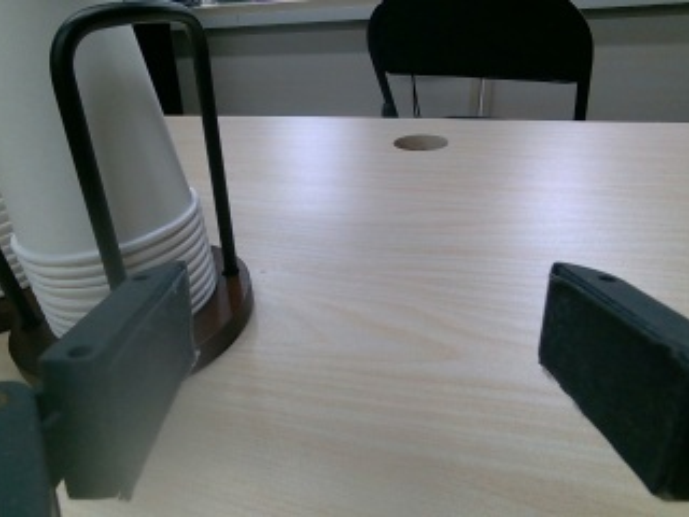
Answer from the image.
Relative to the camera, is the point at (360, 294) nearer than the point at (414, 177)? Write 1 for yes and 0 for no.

1

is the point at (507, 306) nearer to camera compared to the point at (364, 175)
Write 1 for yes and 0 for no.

1

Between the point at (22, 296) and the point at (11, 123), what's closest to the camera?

The point at (11, 123)

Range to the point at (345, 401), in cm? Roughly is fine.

Roughly 17 centimetres

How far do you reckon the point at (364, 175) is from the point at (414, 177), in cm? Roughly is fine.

Roughly 4 centimetres

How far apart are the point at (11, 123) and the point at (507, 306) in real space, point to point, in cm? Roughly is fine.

Roughly 20 centimetres

